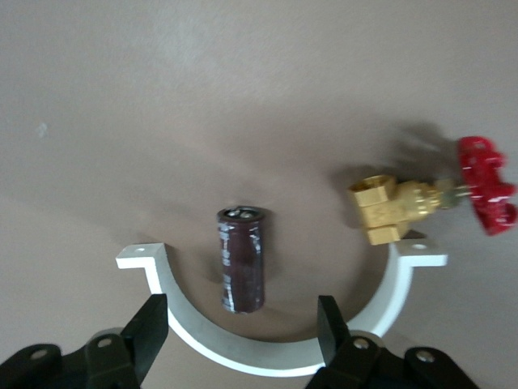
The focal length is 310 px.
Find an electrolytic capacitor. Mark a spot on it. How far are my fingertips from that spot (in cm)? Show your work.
Where the fingertips would meet: at (241, 316), depth ≈ 16.4 cm
Electrolytic capacitor: at (240, 258), depth ≈ 18.5 cm
Forward = object depth - fingertip depth = 18.5 - 16.4 = 2.1 cm
Right of the fingertips ≈ -0.2 cm
Down from the fingertips ≈ -2.6 cm
Distance = sqrt(forward^2 + right^2 + down^2) = sqrt(2.1^2 + (-0.2)^2 + (-2.6)^2) = 3.3 cm
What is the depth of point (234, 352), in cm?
21.7
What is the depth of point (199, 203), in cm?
20.6
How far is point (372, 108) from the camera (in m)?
0.18
